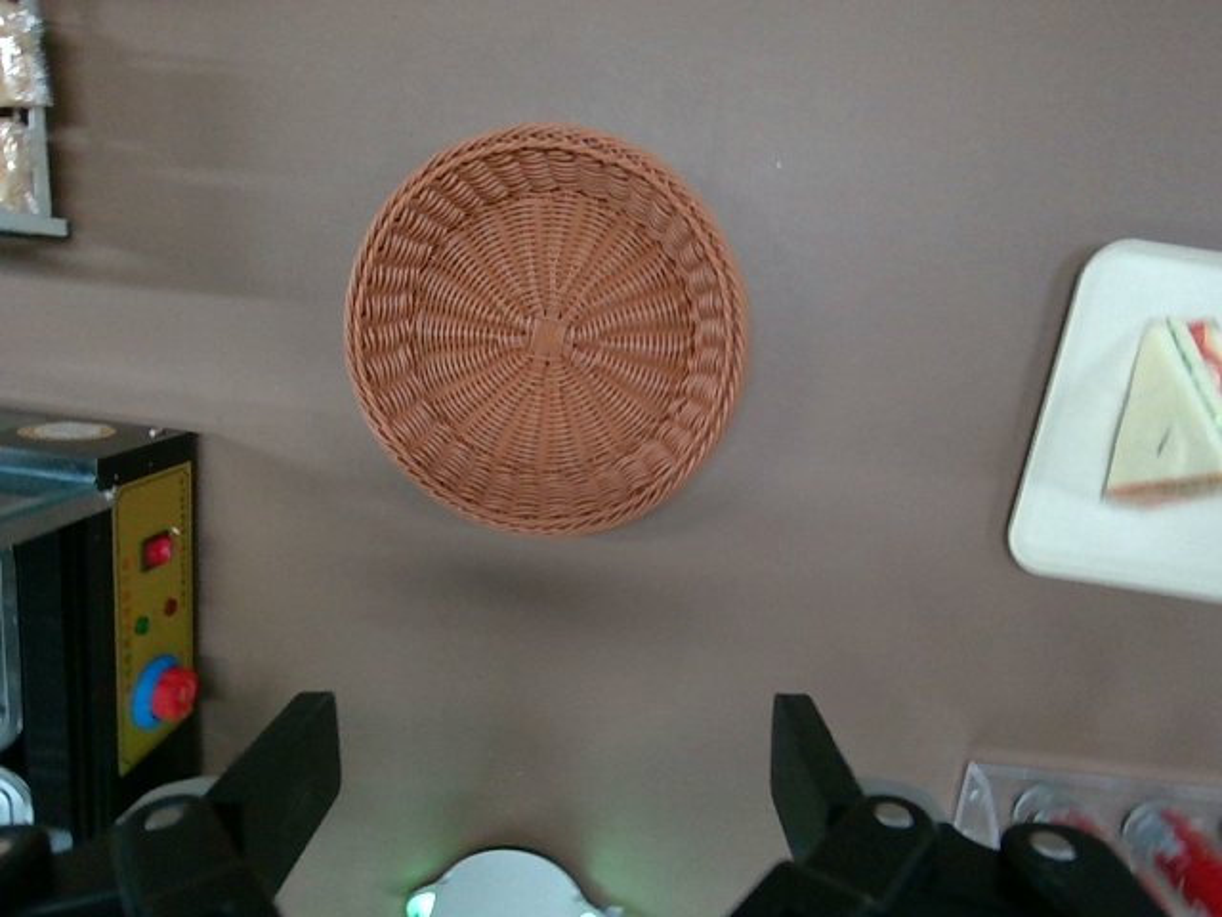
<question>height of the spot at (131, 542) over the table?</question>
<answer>It's 3.7 in up.</answer>
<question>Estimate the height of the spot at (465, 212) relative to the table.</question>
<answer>Its height is 0.7 in.</answer>
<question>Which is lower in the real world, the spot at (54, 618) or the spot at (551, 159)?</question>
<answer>The spot at (551, 159) is lower.</answer>
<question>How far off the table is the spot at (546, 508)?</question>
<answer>It's 1.6 in up.</answer>
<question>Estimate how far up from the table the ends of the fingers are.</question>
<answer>I'd estimate 17.6 in.</answer>
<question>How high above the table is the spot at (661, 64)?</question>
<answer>Its height is 0.0 in.</answer>
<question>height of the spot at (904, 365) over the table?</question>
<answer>Its height is 0.0 in.</answer>
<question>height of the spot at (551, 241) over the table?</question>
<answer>It's 0.6 in up.</answer>
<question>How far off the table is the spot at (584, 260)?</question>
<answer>It's 0.7 in up.</answer>
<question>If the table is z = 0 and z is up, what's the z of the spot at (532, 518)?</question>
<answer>Its height is 1.9 in.</answer>
